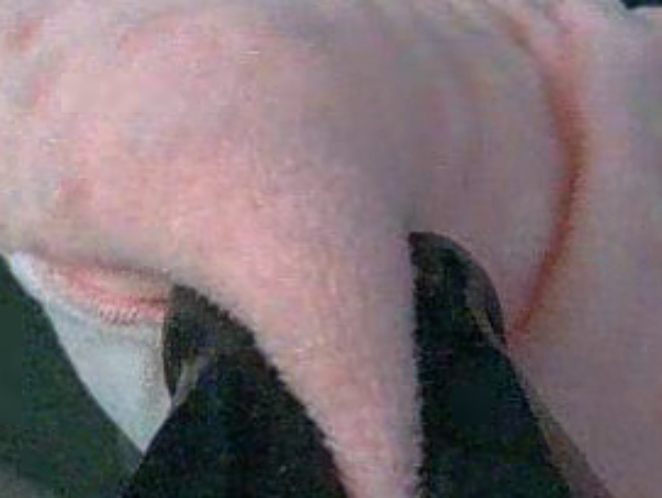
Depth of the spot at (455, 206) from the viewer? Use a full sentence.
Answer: The camera's distance to the spot at (455, 206) comes out to 10.3 centimeters.
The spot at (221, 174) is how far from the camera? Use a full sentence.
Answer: From the lens, the spot at (221, 174) is about 7.6 centimeters away.
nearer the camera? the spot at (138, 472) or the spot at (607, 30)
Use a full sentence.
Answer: Weighing the spot at (138, 472) against the spot at (607, 30) for camera distance, the nearer is the spot at (138, 472).
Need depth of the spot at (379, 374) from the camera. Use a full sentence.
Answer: By my estimate, the spot at (379, 374) is 6.7 centimeters from the camera.
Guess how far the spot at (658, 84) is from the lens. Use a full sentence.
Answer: The spot at (658, 84) sits 13.5 centimeters from the camera.
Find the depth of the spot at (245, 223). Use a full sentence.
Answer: Seen from the camera, the spot at (245, 223) lies at a depth of 7.3 centimeters.
